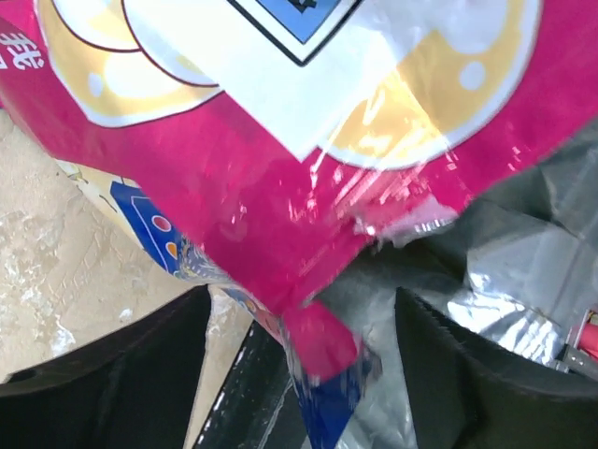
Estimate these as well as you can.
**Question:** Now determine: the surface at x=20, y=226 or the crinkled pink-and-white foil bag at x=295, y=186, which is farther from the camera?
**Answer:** surface at x=20, y=226

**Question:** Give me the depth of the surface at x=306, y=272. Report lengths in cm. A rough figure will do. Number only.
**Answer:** 9

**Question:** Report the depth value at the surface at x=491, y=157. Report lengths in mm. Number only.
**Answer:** 82

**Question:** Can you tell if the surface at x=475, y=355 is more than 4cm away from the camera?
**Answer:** yes

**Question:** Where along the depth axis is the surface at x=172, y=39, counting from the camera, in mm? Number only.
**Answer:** 91

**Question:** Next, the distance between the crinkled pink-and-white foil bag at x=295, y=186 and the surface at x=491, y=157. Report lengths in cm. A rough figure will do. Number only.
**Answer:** 4

